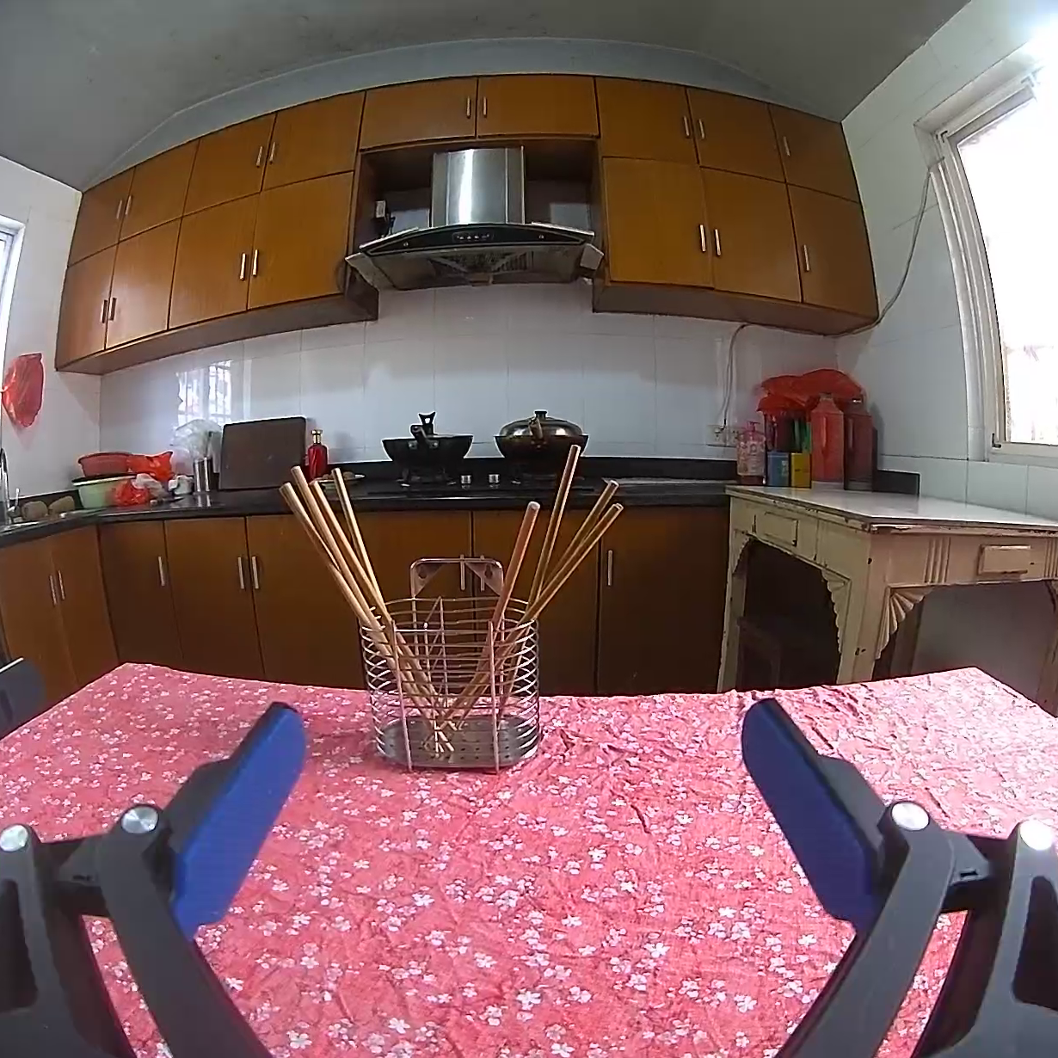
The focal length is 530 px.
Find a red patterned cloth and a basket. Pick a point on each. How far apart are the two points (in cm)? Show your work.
Red patterned cloth: at (601, 922), depth: about 24.8 cm
Basket: at (467, 708), depth: about 44.8 cm
Gap across the image: about 12.2 cm
Depth gap = 44.8 - 24.8 = 20.0 cm
Total distance = sqrt(gap across the image^2 + depth gap^2) = sqrt(12.2^2 + 20.0^2) = 23.4 cm
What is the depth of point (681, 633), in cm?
156.2
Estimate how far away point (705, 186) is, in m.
1.44
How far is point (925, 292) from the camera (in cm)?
121.6
